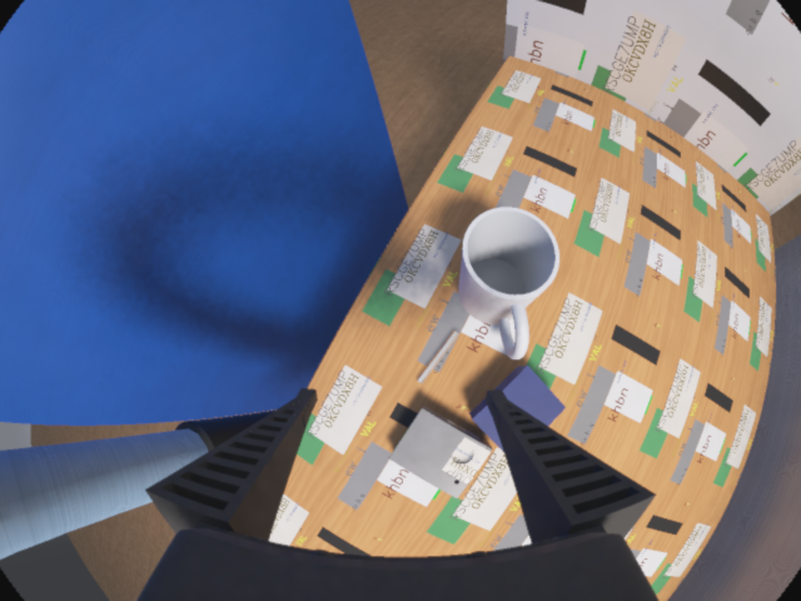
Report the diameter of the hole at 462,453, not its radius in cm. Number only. 2
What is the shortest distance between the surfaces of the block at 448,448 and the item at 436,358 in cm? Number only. 2
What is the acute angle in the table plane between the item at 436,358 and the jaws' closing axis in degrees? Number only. 53
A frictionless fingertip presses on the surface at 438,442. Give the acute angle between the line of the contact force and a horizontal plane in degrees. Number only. 90
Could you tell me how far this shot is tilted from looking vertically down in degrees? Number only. 17
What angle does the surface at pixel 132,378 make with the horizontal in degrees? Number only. 90
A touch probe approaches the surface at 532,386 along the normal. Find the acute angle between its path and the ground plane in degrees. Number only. 90
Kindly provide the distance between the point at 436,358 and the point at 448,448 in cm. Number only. 8
